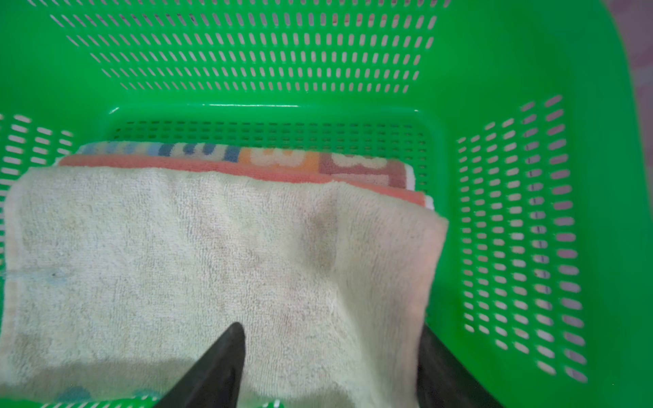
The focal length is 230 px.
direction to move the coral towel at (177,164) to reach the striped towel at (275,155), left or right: right
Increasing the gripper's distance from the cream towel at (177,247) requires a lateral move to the right.
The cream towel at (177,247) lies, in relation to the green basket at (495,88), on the left side of it in the image.
